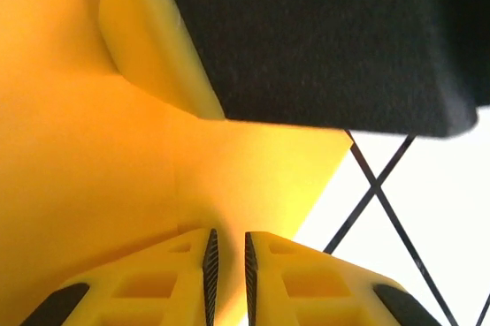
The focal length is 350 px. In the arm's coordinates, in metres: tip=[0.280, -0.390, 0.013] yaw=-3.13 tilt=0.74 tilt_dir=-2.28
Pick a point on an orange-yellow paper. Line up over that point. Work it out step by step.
Orange-yellow paper: pixel (72, 170)
Going straight down, the gripper lands at: (221, 242)
Offset right in the image ~ -0.039 m
Offset up in the image ~ 0.021 m
Image right, in the arm's axes = (cos(yaw), sin(yaw)) = (cos(-3.13), sin(-3.13)) = (-1.000, -0.012)
Image up, in the arm's axes = (-sin(yaw), cos(yaw)) = (0.012, -1.000)
Move = offset right * image right + offset up * image up = -0.039 * (-1.000, -0.012) + 0.021 * (0.012, -1.000) = (0.039, -0.021) m
New position = tip + move = (0.280, -0.390) + (0.039, -0.021) = (0.319, -0.411) m
Length of the move = sqrt(0.039**2 + (-0.021)**2) = 0.044 m
Lined up already (within 0.02 m)? 0.044 >= 0.02, so no
